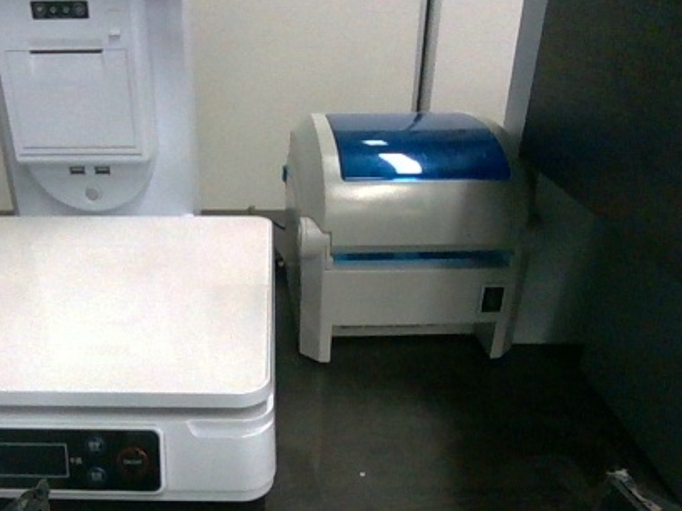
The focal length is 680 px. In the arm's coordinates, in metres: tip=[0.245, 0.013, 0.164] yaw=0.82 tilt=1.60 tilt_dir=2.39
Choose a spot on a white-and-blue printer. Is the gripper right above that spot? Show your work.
White-and-blue printer: pixel (409, 226)
Going straight down, the gripper lands: below the image
Error right in the image ~ 0.099 m
Error up in the image ~ 0.399 m
Image right, in the arm's axes = (cos(yaw), sin(yaw)) = (cos(0.82), sin(0.82)) = (0.682, 0.731)
Image up, in the arm's axes = (-sin(yaw), cos(yaw)) = (-0.731, 0.682)
Move = error right * image right + error up * image up = 0.099 * (0.682, 0.731) + 0.399 * (-0.731, 0.682) = (-0.224, 0.344) m
New position = tip + move = (0.245, 0.013) + (-0.224, 0.344) = (0.021, 0.357) m
Length of the move = sqrt((-0.224)**2 + 0.344**2) = 0.411 m
Lined up (within 0.02 m)? 0.411 >= 0.02, so no
